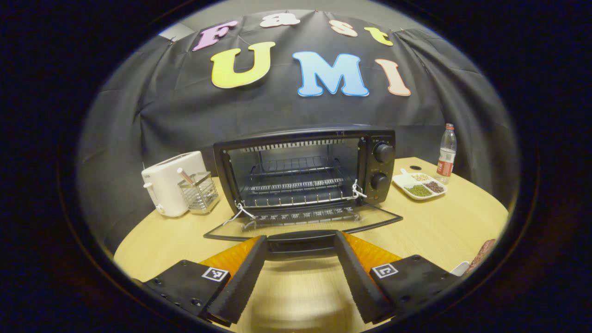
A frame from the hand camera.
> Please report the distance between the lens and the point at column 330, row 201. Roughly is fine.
about 13 inches
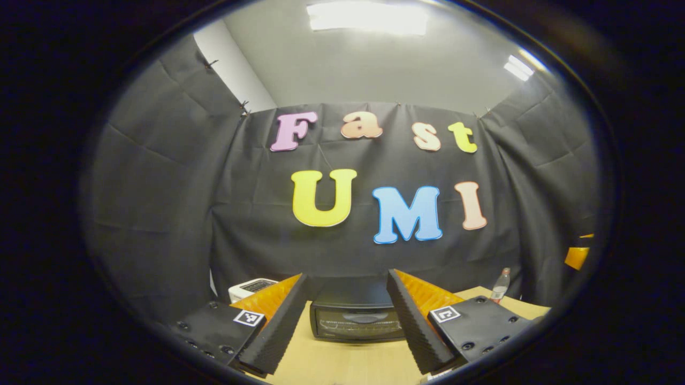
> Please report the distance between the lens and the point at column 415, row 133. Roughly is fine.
about 39 inches
